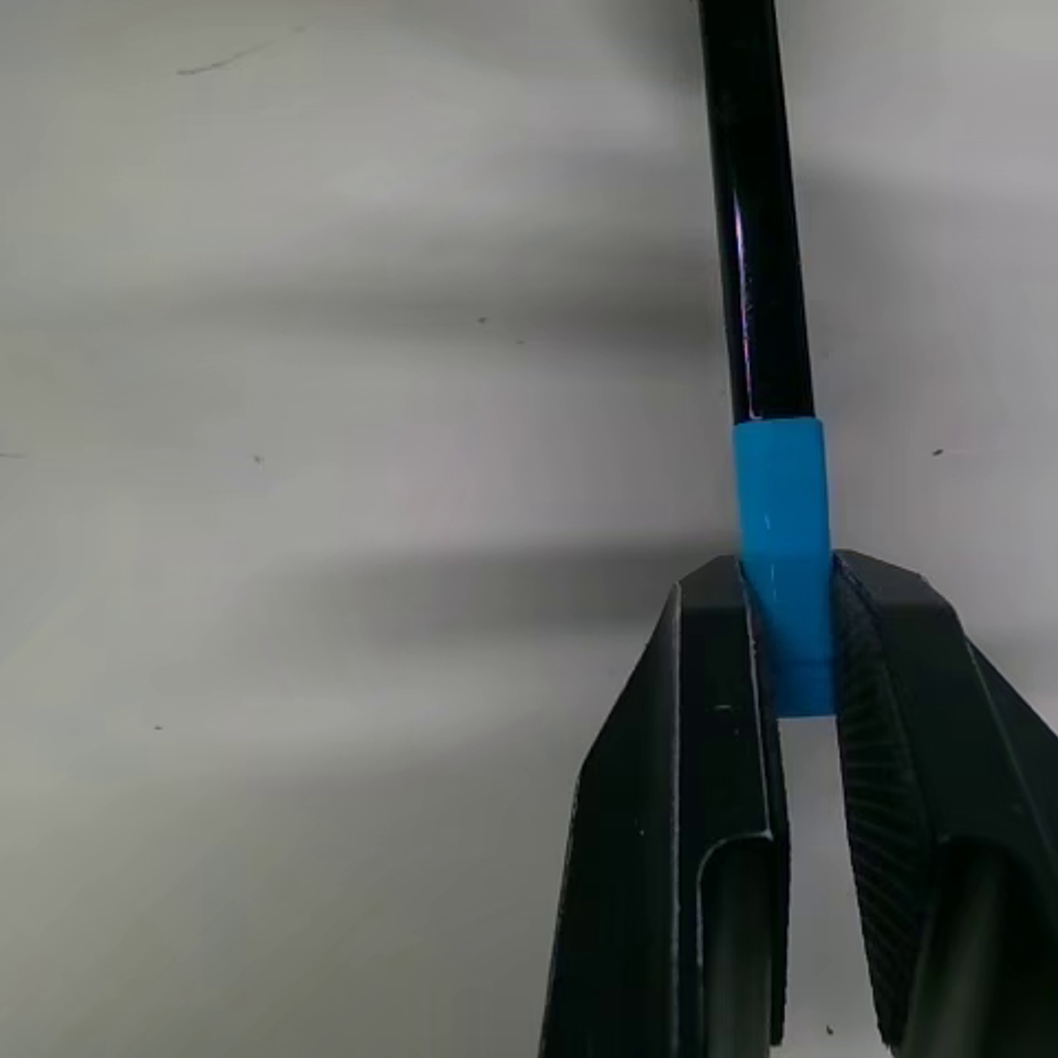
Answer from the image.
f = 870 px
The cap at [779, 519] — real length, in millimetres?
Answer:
I make the cap at [779, 519] about 32 mm.
